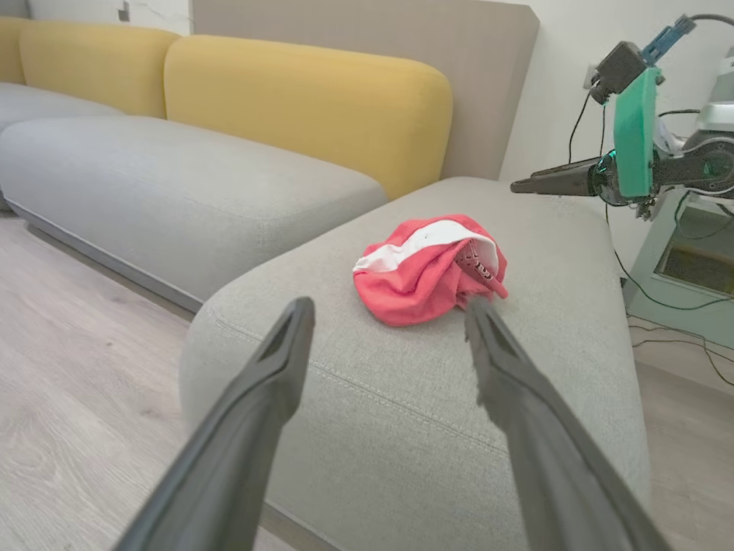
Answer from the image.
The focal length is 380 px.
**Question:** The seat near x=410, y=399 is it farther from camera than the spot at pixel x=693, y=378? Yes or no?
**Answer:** No

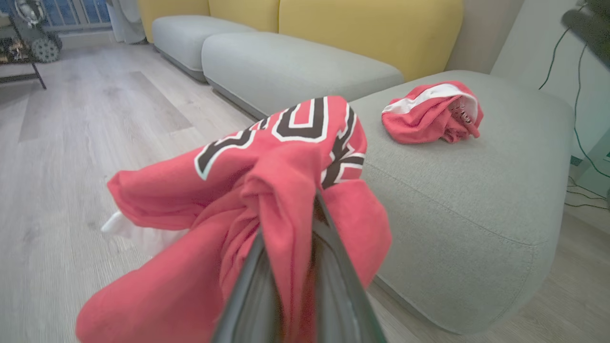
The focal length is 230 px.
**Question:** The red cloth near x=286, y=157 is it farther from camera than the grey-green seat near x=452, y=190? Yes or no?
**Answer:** No

